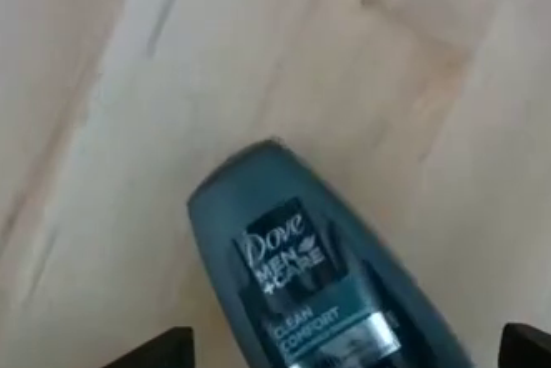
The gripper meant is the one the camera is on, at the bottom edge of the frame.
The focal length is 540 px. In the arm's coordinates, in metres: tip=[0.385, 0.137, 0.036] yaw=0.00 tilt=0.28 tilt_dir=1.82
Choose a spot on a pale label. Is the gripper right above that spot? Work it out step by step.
Pale label: pixel (337, 342)
Going straight down, the gripper lands at: (360, 351)
Gap right in the picture ≈ -0.005 m
Gap up in the picture ≈ 0.002 m
Picture right, in the arm's axes = (cos(yaw), sin(yaw)) = (cos(0.00), sin(0.00)) = (1.000, 0.000)
Picture up, in the arm's axes = (-sin(yaw), cos(yaw)) = (0.000, 1.000)
Move = gap right · picture right + gap up · picture up = -0.005 · (1.000, 0.000) + 0.002 · (0.000, 1.000) = (-0.005, 0.002) m
Goal = tip + move = (0.385, 0.137) + (-0.005, 0.002) = (0.380, 0.139) m
Length of the move = √((-0.005)² + 0.002²) = 0.005 m
Lined up (within 0.02 m)? 0.005 < 0.02, so yes
